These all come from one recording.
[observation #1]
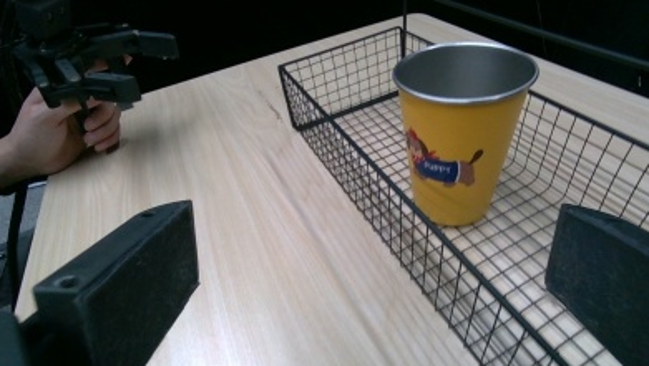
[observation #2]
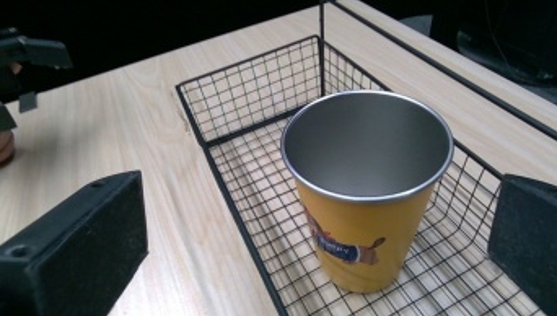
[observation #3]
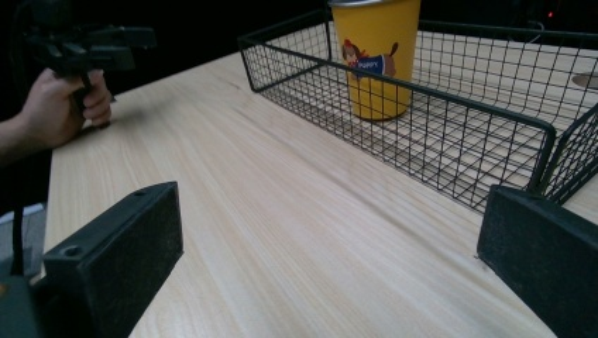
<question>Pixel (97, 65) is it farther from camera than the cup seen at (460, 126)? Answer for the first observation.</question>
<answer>yep</answer>
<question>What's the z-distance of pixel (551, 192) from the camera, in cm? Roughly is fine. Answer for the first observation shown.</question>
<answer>28 cm</answer>
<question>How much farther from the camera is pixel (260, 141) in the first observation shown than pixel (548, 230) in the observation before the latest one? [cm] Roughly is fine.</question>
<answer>33 cm</answer>
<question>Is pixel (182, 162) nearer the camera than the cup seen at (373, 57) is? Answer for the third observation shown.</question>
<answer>nope</answer>
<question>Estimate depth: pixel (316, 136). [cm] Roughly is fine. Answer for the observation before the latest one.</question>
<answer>21 cm</answer>
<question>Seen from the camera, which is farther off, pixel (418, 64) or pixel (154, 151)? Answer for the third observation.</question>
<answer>pixel (418, 64)</answer>
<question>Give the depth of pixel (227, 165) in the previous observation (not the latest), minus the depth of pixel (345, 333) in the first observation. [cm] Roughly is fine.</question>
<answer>12 cm</answer>
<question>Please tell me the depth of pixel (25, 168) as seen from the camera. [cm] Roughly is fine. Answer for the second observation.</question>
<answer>38 cm</answer>
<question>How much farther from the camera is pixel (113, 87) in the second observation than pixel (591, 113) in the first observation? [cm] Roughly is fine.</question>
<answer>12 cm</answer>
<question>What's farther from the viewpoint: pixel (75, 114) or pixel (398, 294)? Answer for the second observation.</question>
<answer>pixel (75, 114)</answer>
